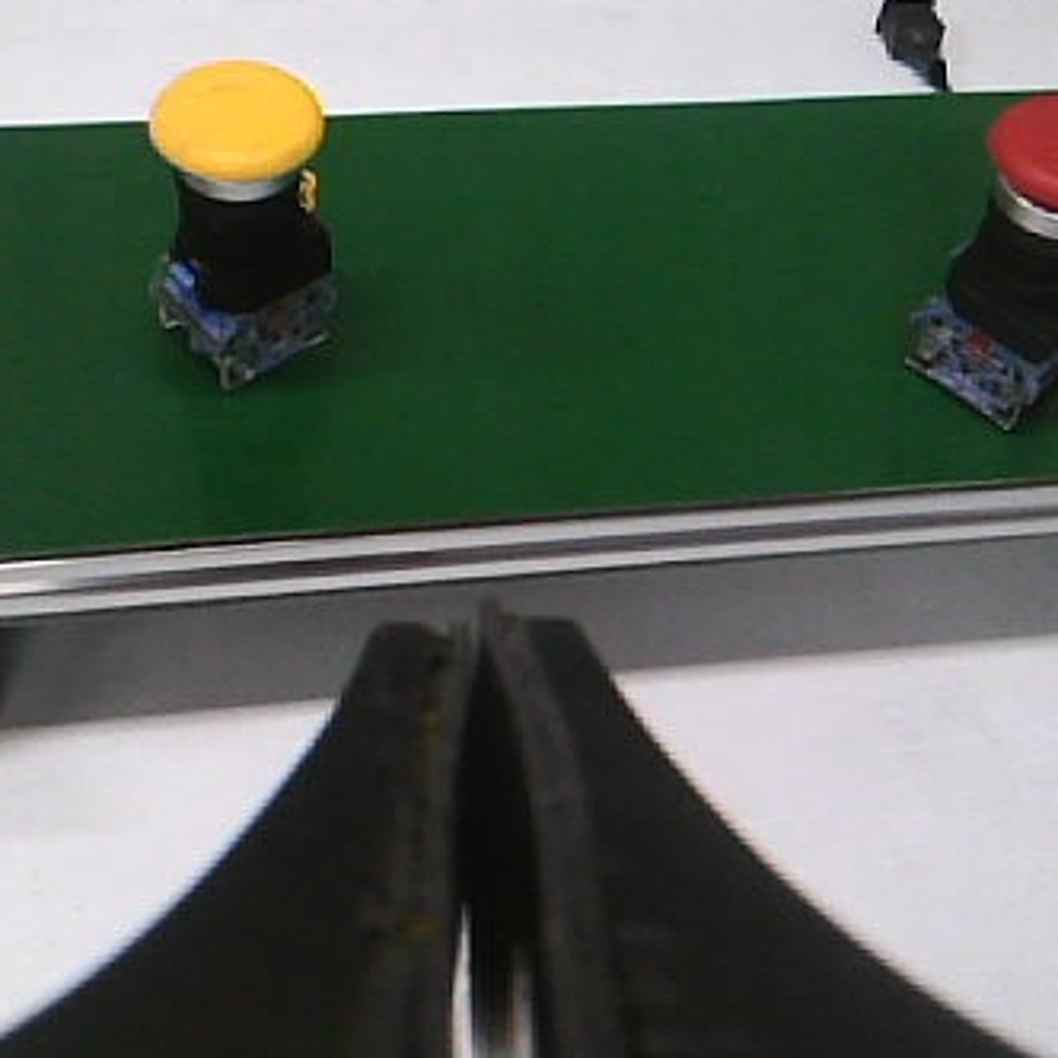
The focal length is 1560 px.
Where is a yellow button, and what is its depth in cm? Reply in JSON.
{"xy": [234, 119], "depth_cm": 33.9}
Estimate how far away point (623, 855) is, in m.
0.08
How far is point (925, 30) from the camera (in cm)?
60.7
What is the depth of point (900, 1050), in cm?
6.5
